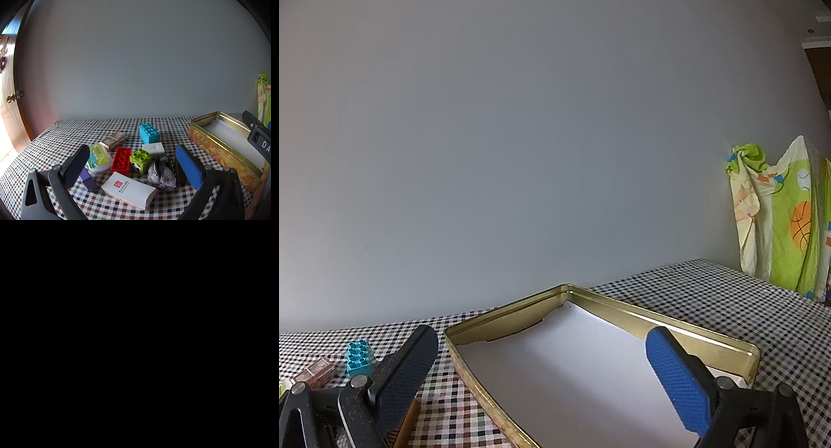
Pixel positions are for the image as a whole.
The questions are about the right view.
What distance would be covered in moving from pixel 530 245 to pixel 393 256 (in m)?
0.25

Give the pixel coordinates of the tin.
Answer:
(496, 399)

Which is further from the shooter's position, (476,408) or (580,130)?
(580,130)

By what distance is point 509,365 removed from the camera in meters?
0.25

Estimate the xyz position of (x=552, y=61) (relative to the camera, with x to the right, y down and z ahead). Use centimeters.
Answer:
(0.1, -31.6, 41.4)

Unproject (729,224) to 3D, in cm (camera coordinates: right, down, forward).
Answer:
(52.1, -1.6, 62.4)

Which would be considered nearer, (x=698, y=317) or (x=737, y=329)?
(x=737, y=329)

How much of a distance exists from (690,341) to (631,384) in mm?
78

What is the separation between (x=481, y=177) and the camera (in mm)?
406

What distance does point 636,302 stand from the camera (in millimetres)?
402

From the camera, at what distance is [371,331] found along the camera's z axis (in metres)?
0.32

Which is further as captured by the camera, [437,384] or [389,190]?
[389,190]

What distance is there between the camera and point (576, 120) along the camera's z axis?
0.45m

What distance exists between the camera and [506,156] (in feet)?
1.36

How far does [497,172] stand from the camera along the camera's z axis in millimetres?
413

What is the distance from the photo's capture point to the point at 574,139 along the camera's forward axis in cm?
44.8

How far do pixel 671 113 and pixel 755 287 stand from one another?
1.392ft

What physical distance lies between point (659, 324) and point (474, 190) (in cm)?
34.0

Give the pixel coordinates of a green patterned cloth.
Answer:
(785, 218)

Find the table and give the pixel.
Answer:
(785,324)
